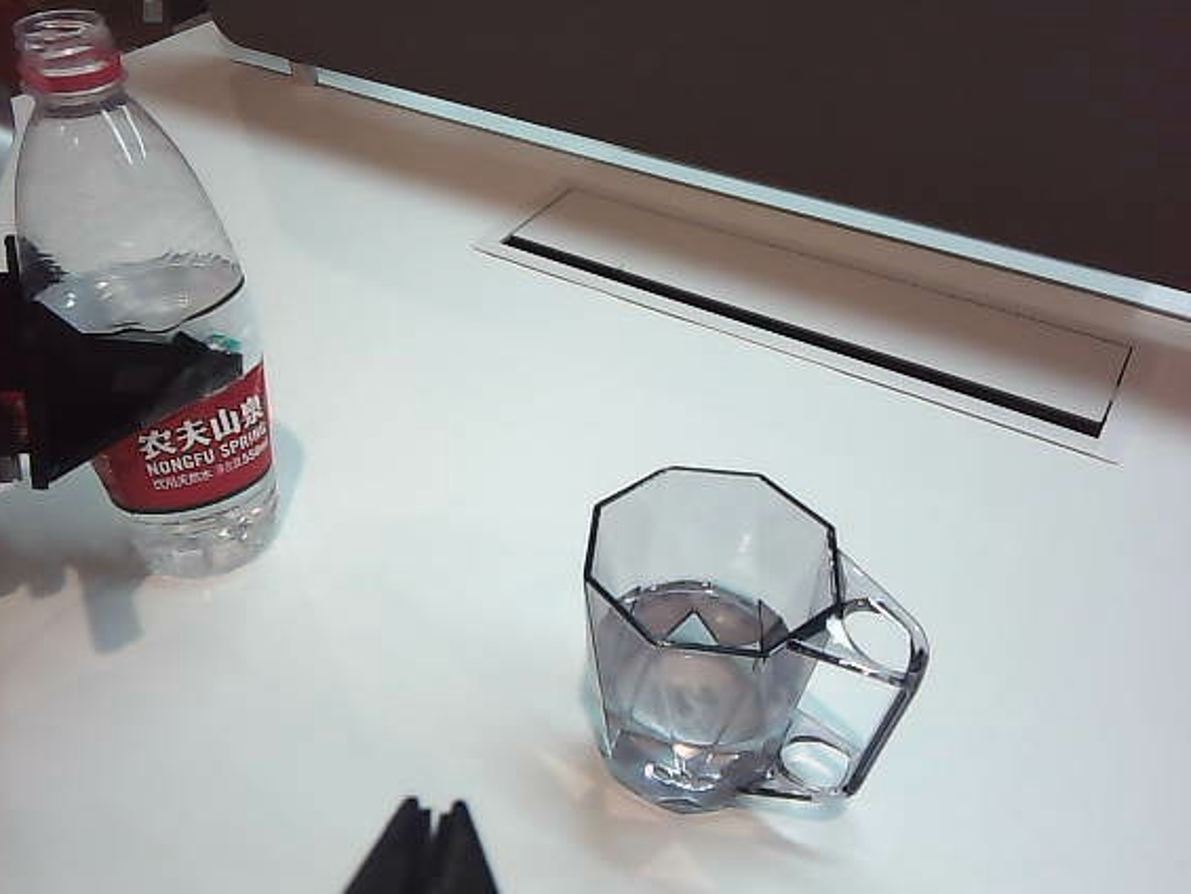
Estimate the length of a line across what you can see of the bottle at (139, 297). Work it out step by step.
True size ≈ 22.3 cm
Opposite edges: (27, 16), (244, 559)
Size in the image = √((244 − 27)² + (559 − 16)²) = 585 px
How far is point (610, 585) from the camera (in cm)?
31.9
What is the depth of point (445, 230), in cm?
65.9
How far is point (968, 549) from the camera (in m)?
0.43
